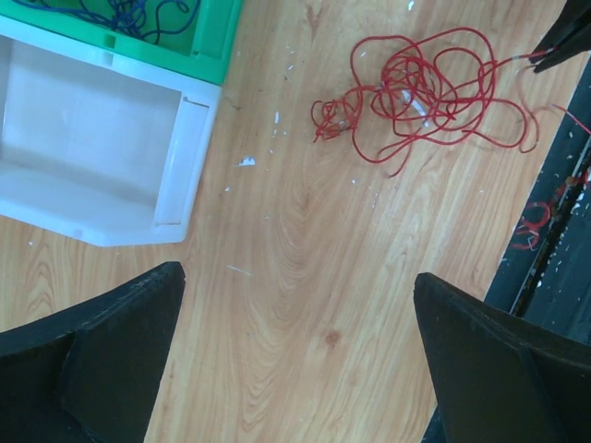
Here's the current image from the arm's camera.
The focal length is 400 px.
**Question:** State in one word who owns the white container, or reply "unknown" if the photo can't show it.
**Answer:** Unknown

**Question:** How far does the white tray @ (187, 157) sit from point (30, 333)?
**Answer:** around 21.7 centimetres

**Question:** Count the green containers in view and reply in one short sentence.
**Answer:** There is one green container.

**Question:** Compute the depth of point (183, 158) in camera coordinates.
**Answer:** around 28.3 centimetres

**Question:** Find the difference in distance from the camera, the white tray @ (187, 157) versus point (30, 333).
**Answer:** around 20.5 centimetres

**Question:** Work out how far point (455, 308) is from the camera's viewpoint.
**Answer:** around 10.8 centimetres

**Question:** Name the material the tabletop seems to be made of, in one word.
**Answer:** Wood

